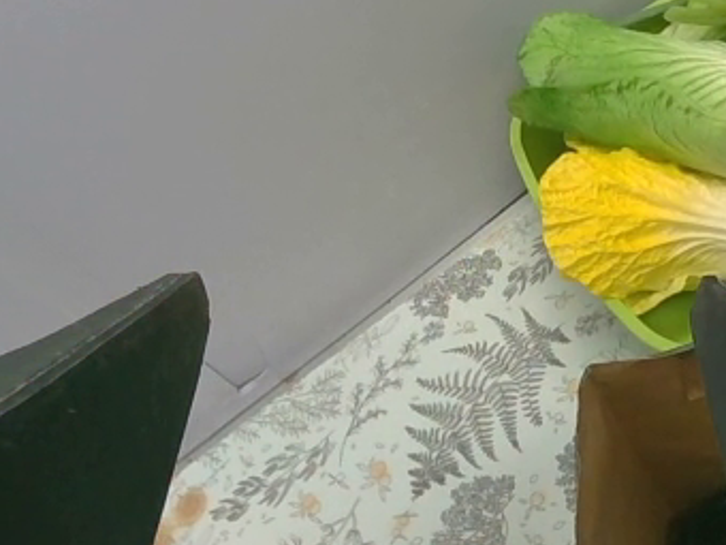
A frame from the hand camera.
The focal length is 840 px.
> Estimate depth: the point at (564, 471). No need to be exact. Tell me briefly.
It's 0.56 m away.
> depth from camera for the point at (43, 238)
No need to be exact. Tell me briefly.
Somewhere near 0.54 m.
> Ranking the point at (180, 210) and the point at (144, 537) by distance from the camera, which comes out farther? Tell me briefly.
My answer is the point at (180, 210).
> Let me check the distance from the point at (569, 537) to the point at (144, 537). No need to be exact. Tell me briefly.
Around 0.45 m, point to point.
